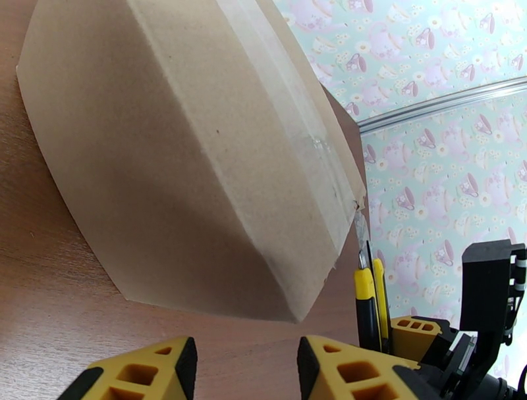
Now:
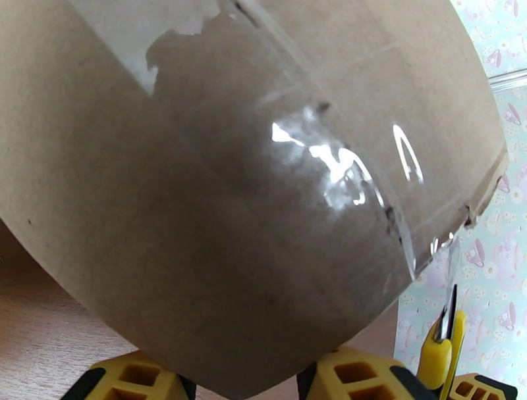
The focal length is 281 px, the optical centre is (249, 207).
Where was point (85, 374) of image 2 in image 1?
on the gripper
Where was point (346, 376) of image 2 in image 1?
on the gripper
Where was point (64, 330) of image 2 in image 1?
[83, 297]
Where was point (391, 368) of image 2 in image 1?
on the gripper
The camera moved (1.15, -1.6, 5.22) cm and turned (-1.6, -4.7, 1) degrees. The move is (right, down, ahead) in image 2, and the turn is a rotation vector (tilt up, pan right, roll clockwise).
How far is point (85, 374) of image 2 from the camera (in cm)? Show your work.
Match in image 1: it moves with the camera, so can't triangulate
Depth by eye: about 5.5 cm
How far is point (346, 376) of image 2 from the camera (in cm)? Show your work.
Match in image 1: it moves with the camera, so can't triangulate
Depth by eye: about 6.9 cm
